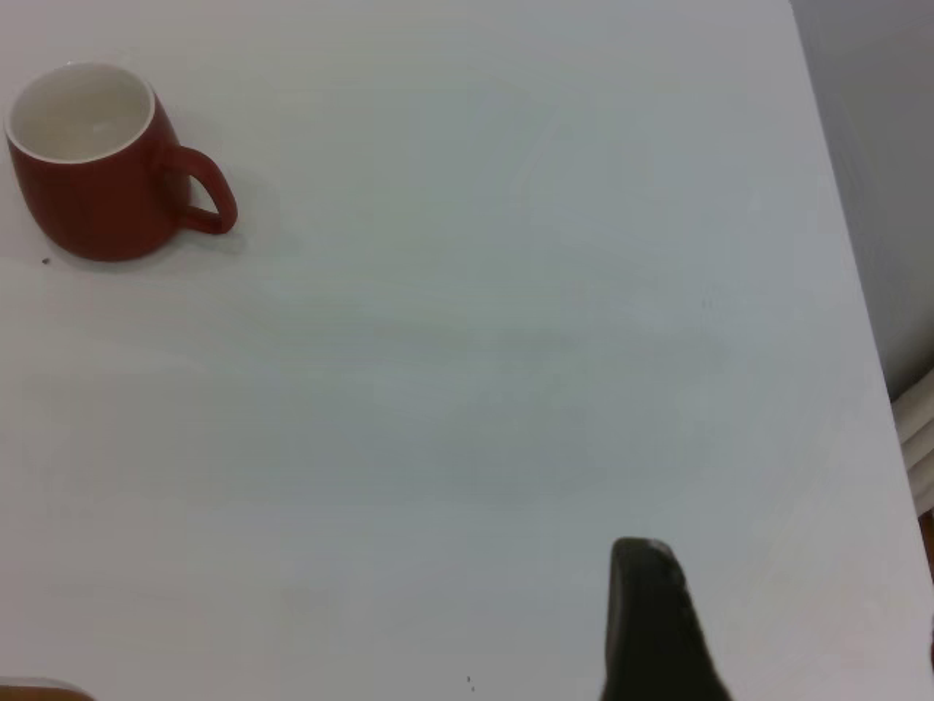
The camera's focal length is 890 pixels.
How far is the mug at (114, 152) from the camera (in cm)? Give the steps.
True size ~ 11.1 cm
Endpoints: (89, 63), (144, 255)
Apparent size = sqrt((144 - 89)**2 + (255 - 63)**2) = 200 px
Depth = focal length * true size / apparent size = 890 * 11.1 / 200 = 49.4 cm
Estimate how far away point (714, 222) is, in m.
0.596
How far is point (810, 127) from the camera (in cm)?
64.6
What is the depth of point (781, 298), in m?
0.568
